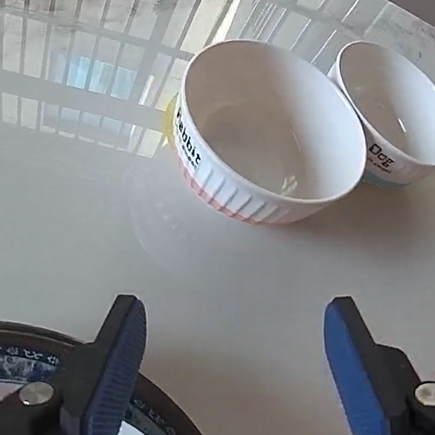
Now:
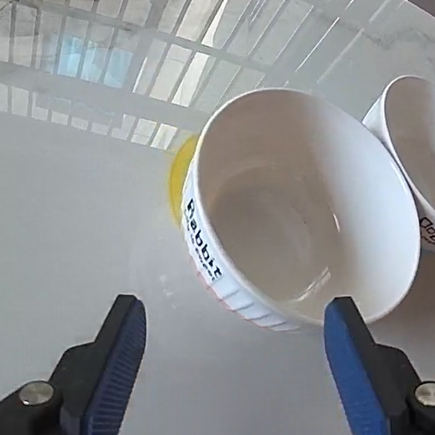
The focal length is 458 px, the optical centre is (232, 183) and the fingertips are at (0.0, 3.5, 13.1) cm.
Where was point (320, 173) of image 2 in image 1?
[284, 105]
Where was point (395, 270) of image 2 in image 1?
[343, 174]
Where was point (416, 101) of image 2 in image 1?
[374, 63]
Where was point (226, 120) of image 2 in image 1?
[206, 63]
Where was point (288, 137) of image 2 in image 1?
[257, 79]
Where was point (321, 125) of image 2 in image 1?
[283, 68]
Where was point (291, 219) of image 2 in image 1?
[265, 144]
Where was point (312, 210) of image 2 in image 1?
[280, 136]
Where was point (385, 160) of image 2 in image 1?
[337, 95]
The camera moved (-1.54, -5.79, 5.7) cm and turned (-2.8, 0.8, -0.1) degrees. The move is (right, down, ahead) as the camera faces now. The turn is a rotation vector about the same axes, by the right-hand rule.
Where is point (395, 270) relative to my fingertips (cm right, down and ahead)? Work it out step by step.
Same point in image 1: (343, 174)
Lens distortion: large, but it has little effect on this depth
Corrected for the turn = (343, 174) rotated by (2.8, -0.8, 0.1) degrees = (337, 152)
Parallax in y = 152 − 270 = -118 px
Pixels from centre = 152 − 183 = -31 px
Depth = (focal length × move down − pixels from centre × move ahead) / parallax = (458 × (-5.79) − (-31) × 5.7) / (-118) = (-2651.82 − (-176.7)) / (-118) = -2475.12 / (-118) = 21.0 cm
Right of the camera ≈ 7.9 cm
Down from the camera ≈ 4.2 cm
Offset = (right, down, depth) − fingertips = (7.9, 4.2, 21.0) − (0.0, 3.5, 13.1) = (7.9, 0.7, 7.9) cm
Between the fingers? no
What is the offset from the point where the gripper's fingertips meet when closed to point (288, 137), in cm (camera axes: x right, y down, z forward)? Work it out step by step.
Same point in image 1: (257, 79)
Lens distortion: small
Corrected for the turn = (257, 79) rotated by (2.8, -0.8, 0.1) degrees = (251, 55)
Parallax in y = 55 − 137 = -82 px
Pixels from centre = 55 − 183 = -128 px
Depth = (focal length × move down − pixels from centre × move ahead) / parallax = (458 × (-5.79) − (-128) × 5.7) / (-82) = (-2651.82 − (-729.6)) / (-82) = -1922.22 / (-82) = 23.4 cm
Right of the camera = (x − centre x) × depth / focal length = (288 − 232) × 23.4 / 458 = 2.9 cm
Down from the camera = (y − centre y) × depth / focal length = (137 − 183) × 23.4 / 458 = -2.4 cm
Offset = (right, down, depth) − fingertips = (2.9, -2.4, 23.4) − (0.0, 3.5, 13.1) = (2.9, -5.9, 10.3) cm
Between the fingers? no
